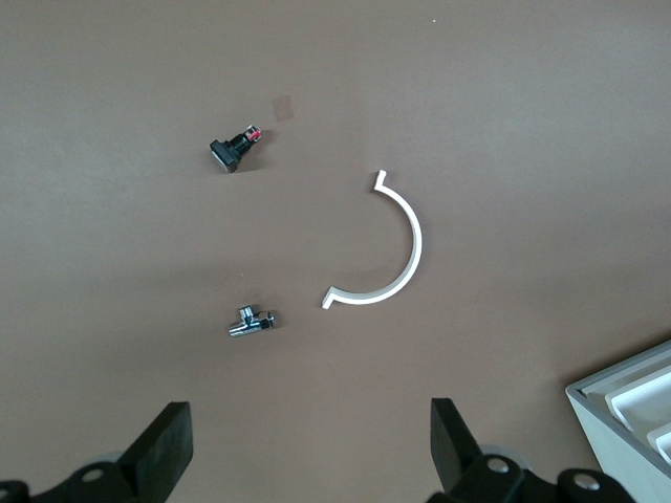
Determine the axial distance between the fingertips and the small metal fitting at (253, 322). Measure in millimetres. 378 mm
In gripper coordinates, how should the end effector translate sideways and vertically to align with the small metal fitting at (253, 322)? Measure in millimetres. 105 mm to the left, then 60 mm down
